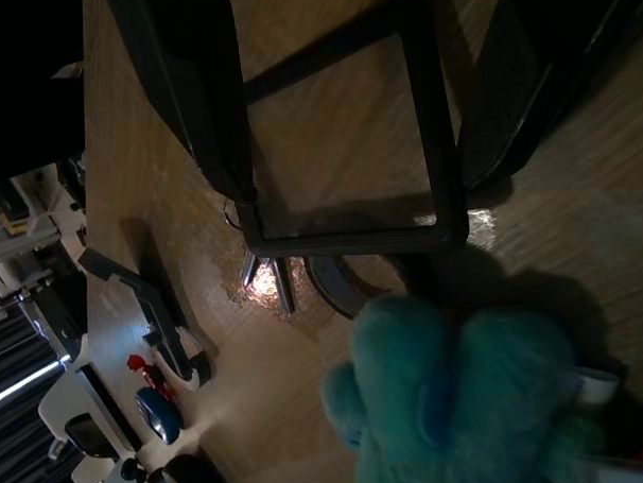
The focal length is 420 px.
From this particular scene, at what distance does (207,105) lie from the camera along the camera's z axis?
7.2 centimetres

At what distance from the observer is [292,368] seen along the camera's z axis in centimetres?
23.4

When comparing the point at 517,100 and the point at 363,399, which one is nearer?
the point at 517,100

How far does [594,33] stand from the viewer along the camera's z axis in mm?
62

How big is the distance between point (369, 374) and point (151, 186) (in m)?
0.18

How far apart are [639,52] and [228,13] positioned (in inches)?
3.00

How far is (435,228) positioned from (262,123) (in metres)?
0.08

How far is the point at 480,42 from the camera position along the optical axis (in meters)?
0.10

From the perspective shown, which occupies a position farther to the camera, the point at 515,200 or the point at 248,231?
the point at 248,231

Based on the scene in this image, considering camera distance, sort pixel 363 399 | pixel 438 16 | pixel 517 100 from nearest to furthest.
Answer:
pixel 517 100 < pixel 438 16 < pixel 363 399

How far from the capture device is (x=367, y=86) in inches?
4.81

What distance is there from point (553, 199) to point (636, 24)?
39 mm

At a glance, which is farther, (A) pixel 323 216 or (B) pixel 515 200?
(A) pixel 323 216

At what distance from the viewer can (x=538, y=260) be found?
11.3 centimetres

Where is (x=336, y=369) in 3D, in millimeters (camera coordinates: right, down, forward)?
(5, 44, 143)

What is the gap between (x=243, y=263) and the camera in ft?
0.72

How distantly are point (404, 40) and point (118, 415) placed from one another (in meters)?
0.77

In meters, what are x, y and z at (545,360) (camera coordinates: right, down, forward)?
(0.058, 0.031, 0.107)

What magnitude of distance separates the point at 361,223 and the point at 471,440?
0.245ft

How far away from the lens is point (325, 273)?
0.539ft

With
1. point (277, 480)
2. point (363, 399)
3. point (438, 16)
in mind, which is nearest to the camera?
point (438, 16)

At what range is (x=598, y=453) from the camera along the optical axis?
0.11 metres

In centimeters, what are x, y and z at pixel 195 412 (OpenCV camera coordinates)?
(-12.3, 16.7, 40.4)
